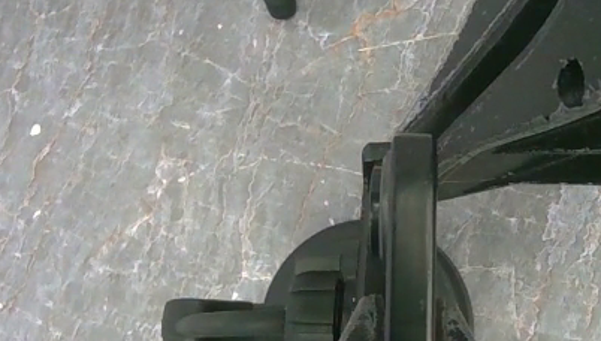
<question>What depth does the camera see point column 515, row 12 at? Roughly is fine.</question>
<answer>Roughly 122 mm</answer>
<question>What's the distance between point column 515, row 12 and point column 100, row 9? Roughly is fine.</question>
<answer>Roughly 381 mm</answer>
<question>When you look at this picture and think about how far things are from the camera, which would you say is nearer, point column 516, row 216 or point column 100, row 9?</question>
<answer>Point column 516, row 216</answer>
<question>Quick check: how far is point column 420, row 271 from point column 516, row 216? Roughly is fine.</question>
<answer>Roughly 244 mm</answer>
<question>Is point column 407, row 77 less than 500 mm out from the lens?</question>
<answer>Yes</answer>
